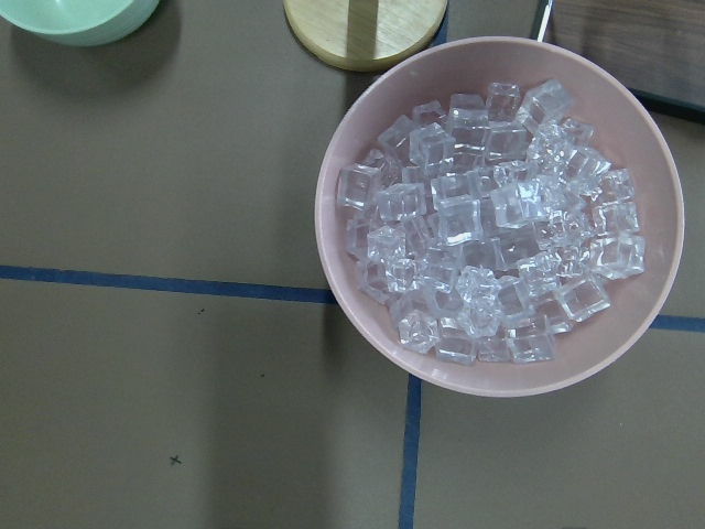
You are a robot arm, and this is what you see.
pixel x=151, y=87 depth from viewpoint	40 cm.
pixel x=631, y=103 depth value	29 cm.
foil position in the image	Foil not found.
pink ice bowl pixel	x=496, y=379
